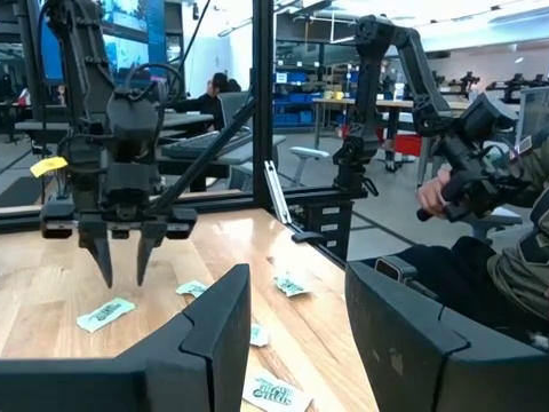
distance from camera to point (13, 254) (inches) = 22.3
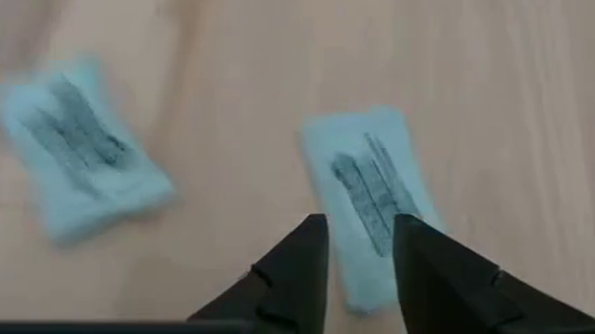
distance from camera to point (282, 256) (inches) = 3.2
